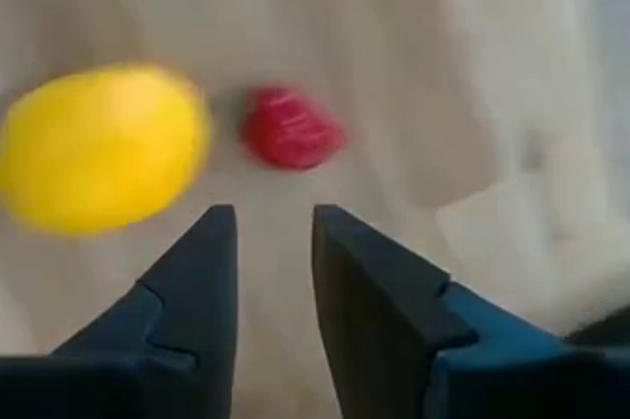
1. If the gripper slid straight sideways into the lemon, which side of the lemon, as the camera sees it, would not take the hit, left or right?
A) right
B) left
B
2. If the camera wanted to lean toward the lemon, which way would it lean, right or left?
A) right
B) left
B
